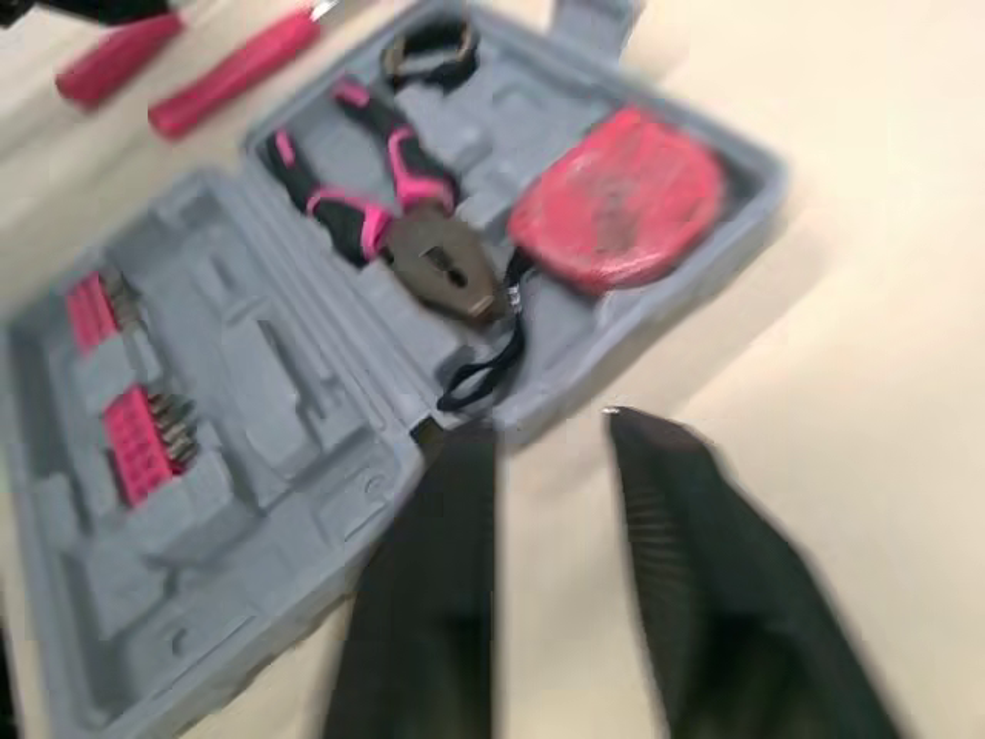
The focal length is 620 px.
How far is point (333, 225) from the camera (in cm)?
23.3
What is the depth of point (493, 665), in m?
0.065
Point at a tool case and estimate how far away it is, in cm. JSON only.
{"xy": [310, 365], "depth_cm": 21.3}
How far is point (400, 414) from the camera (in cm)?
19.0
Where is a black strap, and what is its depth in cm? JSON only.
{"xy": [497, 368], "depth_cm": 18.6}
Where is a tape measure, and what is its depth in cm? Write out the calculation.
Pixel: (610, 219)
Edge pixels: (555, 274), (691, 138)
Span in the image = √((691 − 555)² + (274 − 138)²) = 192 px
Real span ≈ 6.3 cm
Depth = focal length × real span / span in the image = 620 × 6.3 / 192 = 20.3 cm
